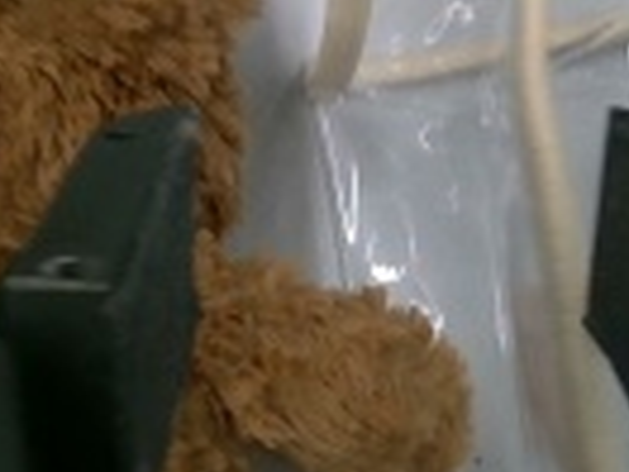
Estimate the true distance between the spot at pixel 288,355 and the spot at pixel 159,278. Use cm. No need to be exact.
14 centimeters
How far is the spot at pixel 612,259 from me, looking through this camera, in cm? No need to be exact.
10 centimeters
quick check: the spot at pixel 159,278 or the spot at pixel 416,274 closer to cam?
The spot at pixel 159,278
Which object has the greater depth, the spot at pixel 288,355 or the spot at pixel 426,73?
The spot at pixel 426,73
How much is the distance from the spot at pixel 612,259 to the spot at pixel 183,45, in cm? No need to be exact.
16 centimeters
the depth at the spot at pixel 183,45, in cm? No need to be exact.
24 centimeters
